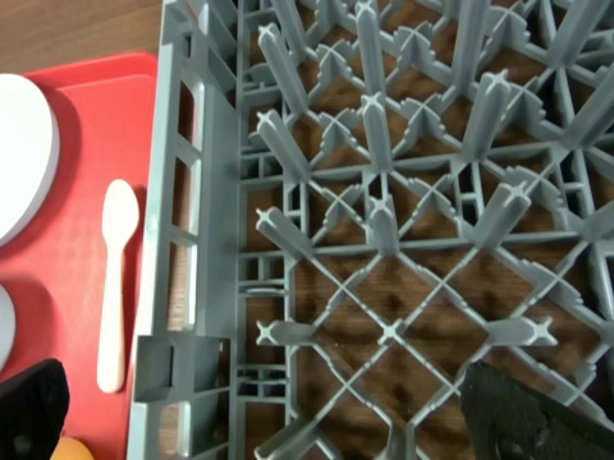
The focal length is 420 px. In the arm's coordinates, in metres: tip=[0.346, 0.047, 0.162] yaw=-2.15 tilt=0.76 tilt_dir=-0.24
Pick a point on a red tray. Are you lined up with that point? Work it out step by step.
Red tray: at (47, 266)
Where the gripper would land, going straight down: (350, 359)
Error right in the picture ≈ -0.251 m
Error up in the picture ≈ 0.071 m
Picture right, in the arm's axes = (cos(yaw), sin(yaw)) = (cos(-2.15), sin(-2.15)) = (-0.547, -0.837)
Picture up, in the arm's axes = (-sin(yaw), cos(yaw)) = (0.837, -0.547)
Move = error right × picture right + error up × picture up = -0.251 × (-0.547, -0.837) + 0.071 × (0.837, -0.547) = (0.197, 0.171) m
Goal = tip + move = (0.346, 0.047) + (0.197, 0.171) = (0.543, 0.218) m
Distance to move = √(0.197² + 0.171²) = 0.261 m
Lined up (within 0.02 m)? 0.261 ≥ 0.02, so no
